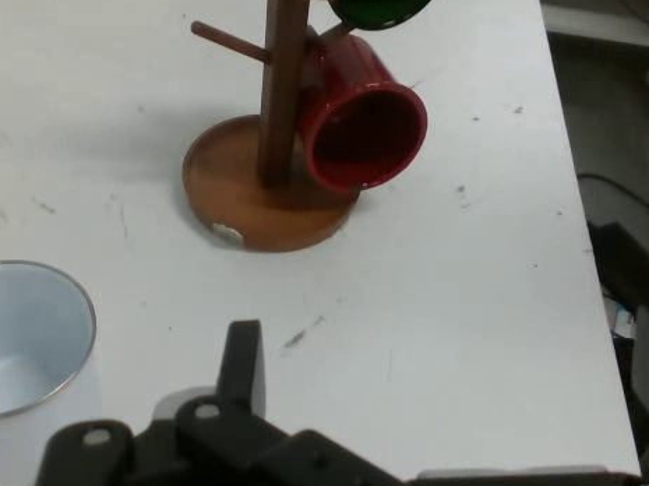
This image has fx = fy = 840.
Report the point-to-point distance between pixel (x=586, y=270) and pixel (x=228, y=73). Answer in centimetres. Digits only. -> 37.4
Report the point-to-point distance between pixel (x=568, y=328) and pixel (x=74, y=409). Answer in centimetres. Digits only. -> 36.7
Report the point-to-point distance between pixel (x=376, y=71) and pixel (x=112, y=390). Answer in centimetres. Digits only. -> 29.0
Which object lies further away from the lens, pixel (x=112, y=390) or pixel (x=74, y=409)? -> pixel (x=112, y=390)
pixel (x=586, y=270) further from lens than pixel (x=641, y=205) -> no
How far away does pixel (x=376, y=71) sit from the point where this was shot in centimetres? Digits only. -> 61.3
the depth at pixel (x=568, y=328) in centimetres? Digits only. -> 64.5
